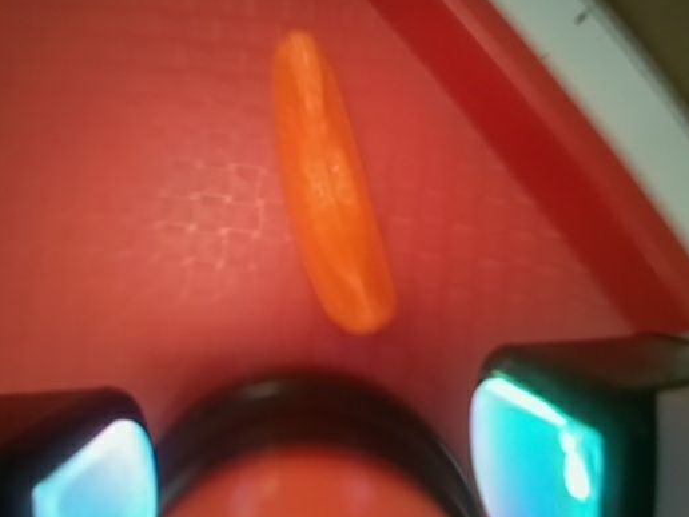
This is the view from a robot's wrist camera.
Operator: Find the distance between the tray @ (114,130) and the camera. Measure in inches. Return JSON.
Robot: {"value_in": 4.7}
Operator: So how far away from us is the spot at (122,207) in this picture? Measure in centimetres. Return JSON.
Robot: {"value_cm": 11.9}
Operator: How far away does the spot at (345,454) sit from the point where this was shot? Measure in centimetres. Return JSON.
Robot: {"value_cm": 8.0}
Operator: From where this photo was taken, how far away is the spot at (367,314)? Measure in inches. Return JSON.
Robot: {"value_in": 4.7}
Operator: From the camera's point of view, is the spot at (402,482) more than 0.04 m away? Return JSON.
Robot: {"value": true}
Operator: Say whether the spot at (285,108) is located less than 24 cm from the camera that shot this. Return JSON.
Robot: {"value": true}
